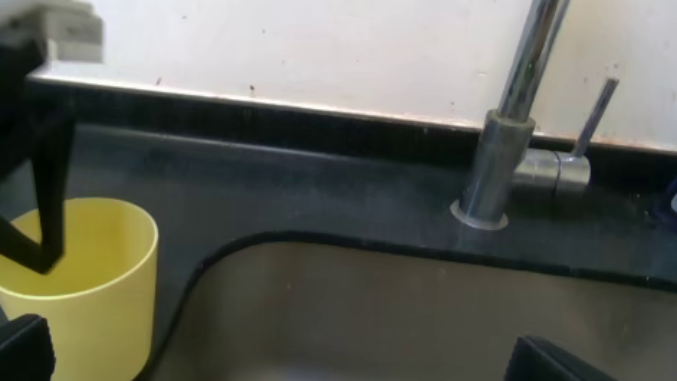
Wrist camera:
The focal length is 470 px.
[request] If the faucet were dragged vertically to the bottom of the photo, would the bottom-right quarter contain it?
[reply] yes
[request] Compared with the yellow cup, does the faucet need the focus ring turned more toward infinity?
[reply] yes
[request] Suppose a grasp at the current spot misses the faucet. Seen from the camera, which side of the empty grasp is the faucet on, right or left?
[reply] right
[request] Suppose the left side of the image were blacked out. Would the yellow cup be hidden?
[reply] yes
